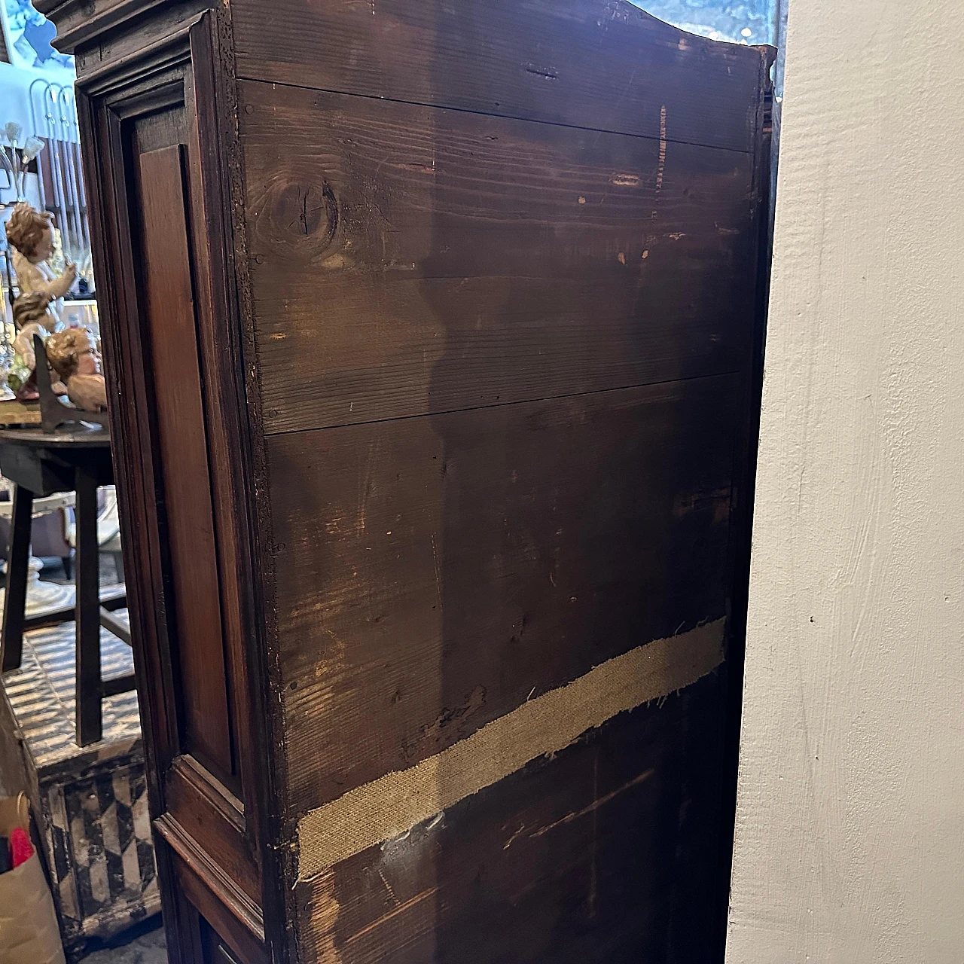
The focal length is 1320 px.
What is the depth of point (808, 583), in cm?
162.9
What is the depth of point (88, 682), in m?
2.867
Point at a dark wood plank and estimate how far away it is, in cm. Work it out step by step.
Location: (182, 458)
Edges: (158, 150), (216, 771)
Size in the image = √((216 − 158)² + (771 − 150)²) = 624 px
Physical size ≈ 94.0 cm
Depth = focal length × physical size / size in the image = 1320 × 94.0 / 624 = 198.8 cm
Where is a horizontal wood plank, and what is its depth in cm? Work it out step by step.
Location: (480, 260)
Edges: (253, 248), (750, 268)
Size in the image = √((750 − 253)² + (268 − 248)²) = 497 px
Physical size ≈ 74.3 cm
Depth = focal length × physical size / size in the image = 1320 × 74.3 / 497 = 197.3 cm
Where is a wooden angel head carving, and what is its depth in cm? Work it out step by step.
Location: (78, 367)
Edges: (62, 331), (97, 410)
Size in the image = √((97 − 62)² + (410 − 331)²) = 86 px
Physical size ≈ 19.1 cm
Depth = focal length × physical size / size in the image = 1320 × 19.1 / 86 = 293.2 cm
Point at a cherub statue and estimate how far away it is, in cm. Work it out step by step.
Location: (24, 341)
Edges: (20, 400), (37, 291)
Size in the image = √((37 − 20)² + (400 − 291)²) = 110 px
Physical size ≈ 26.1 cm
Depth = focal length × physical size / size in the image = 1320 × 26.1 / 110 = 313.2 cm
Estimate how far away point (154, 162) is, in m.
1.918
